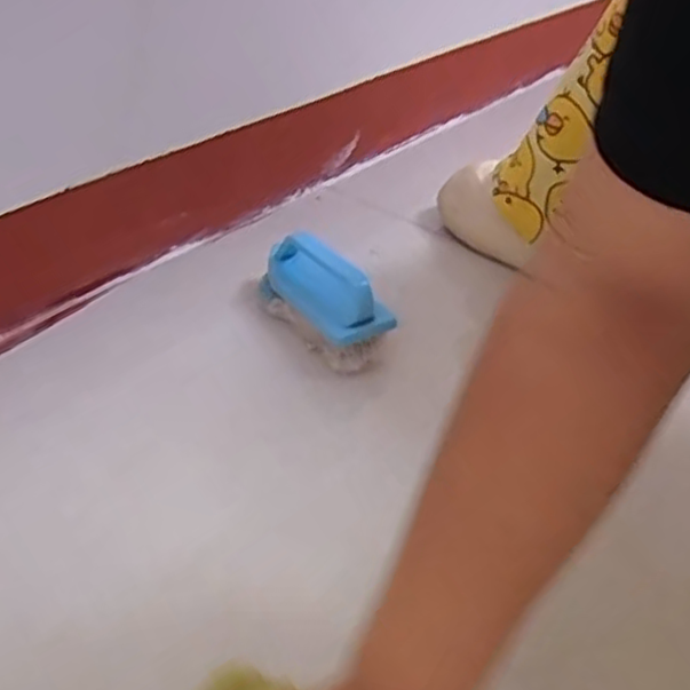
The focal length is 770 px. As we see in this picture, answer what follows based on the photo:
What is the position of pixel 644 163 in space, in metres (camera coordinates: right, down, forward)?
(0.118, -0.071, 0.304)

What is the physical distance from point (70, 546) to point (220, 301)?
0.26 meters

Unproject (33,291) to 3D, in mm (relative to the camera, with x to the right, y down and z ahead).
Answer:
(-243, -42, 599)

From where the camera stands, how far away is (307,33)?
2.328 feet

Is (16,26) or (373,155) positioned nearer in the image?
(16,26)

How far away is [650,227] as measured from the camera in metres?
0.29

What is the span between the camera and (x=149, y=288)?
66.9cm

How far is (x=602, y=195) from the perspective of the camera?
290 millimetres

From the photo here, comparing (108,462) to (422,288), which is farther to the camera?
(422,288)

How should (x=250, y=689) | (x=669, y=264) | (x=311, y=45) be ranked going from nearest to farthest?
(x=669, y=264), (x=250, y=689), (x=311, y=45)

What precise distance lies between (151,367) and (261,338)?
0.09 metres

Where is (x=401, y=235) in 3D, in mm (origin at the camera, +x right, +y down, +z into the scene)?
(56, -110, 770)

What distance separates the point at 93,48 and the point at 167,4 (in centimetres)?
6.4

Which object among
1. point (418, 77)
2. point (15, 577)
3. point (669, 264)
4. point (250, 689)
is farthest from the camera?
point (418, 77)

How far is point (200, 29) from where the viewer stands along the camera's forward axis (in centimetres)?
60.4

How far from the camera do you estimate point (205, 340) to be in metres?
0.62

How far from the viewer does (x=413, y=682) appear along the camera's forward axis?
31.2 centimetres

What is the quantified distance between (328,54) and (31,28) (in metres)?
0.32

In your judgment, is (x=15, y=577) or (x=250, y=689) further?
(x=15, y=577)

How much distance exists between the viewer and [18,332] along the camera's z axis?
1.950ft

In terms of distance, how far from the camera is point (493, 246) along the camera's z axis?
766mm

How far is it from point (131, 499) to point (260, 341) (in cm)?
17.5

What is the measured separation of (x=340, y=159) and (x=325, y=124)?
65 millimetres
